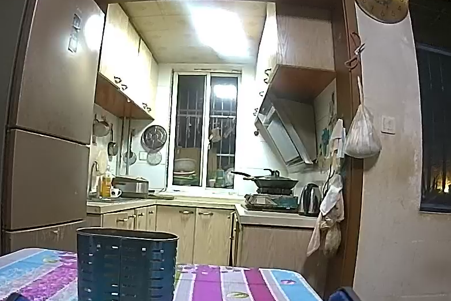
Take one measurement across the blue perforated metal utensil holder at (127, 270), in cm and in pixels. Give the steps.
Actual span ~ 14.1 cm
Edge pixels: (78, 275), (173, 282)
Span in the image = sqrt((173 - 78)**2 + (282 - 275)**2) = 95 px
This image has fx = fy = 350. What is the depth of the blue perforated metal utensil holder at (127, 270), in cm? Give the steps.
Distance from the camera = focal length * actual span / span in the image = 350 * 14.1 / 95 = 51.9 cm
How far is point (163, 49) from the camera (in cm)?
344.9
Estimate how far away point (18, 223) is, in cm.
112.7
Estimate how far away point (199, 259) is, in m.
3.449
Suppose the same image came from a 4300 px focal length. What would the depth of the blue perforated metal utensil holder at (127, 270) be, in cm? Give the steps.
Distance from the camera = focal length * actual span / span in the image = 4300 * 14.1 / 95 = 638.2 cm
